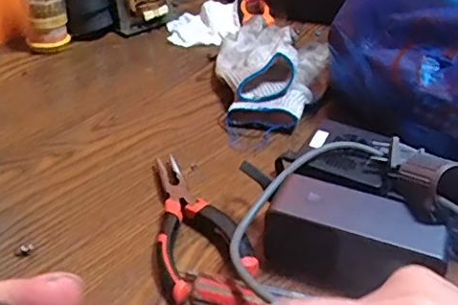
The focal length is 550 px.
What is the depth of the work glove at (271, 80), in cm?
65.9
